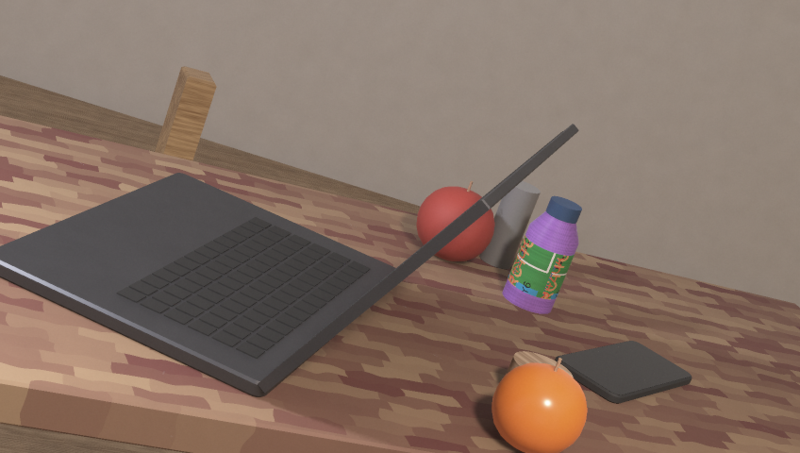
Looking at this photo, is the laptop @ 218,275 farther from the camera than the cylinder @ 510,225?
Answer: no
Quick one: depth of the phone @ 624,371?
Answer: approx. 1.27 m
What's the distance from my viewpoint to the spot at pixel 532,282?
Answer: approx. 1.35 m
